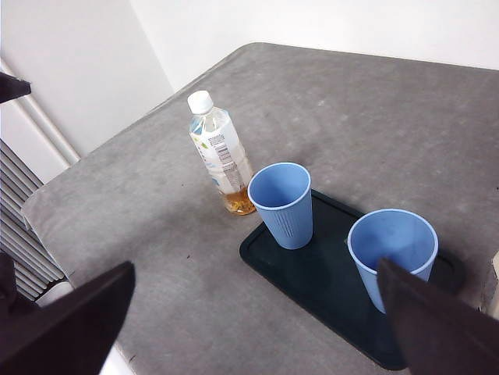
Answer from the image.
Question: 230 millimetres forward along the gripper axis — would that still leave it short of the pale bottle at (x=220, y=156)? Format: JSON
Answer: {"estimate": true}

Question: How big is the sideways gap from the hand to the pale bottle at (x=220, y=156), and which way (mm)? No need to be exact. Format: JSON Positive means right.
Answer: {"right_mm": -49}

